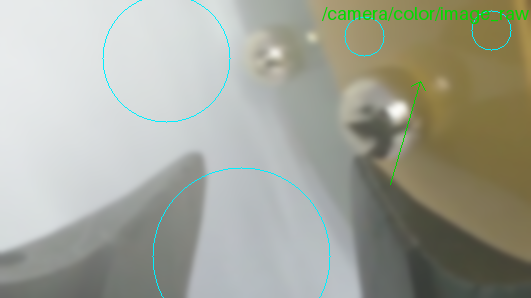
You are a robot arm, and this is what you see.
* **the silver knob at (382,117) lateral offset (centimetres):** 2.6 to the right
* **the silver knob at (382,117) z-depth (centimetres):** 12.6
